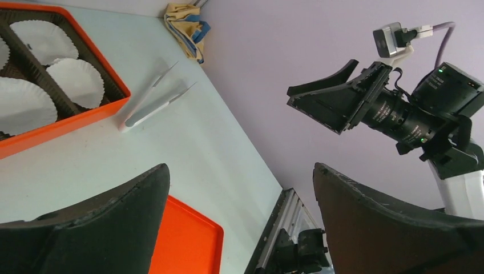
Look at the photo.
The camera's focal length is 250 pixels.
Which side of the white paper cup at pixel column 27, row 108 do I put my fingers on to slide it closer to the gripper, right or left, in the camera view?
left
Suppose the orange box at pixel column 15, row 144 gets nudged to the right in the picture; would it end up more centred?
yes
